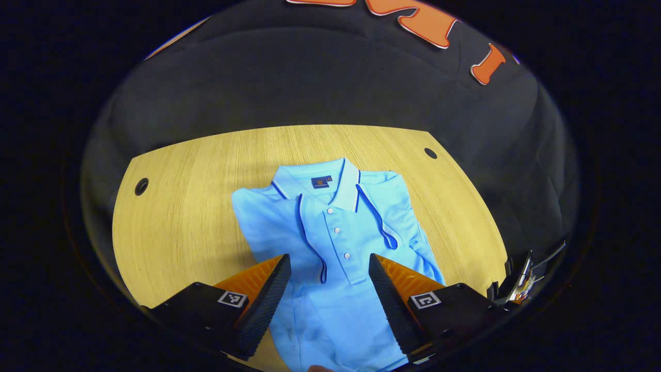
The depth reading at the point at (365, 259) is 23.4cm.
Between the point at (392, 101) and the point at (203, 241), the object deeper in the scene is the point at (392, 101).
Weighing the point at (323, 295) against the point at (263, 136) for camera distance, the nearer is the point at (323, 295).
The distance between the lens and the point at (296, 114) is 36.1cm.
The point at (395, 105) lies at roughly 38.1cm from the camera.
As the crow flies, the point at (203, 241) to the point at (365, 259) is 26.4cm.
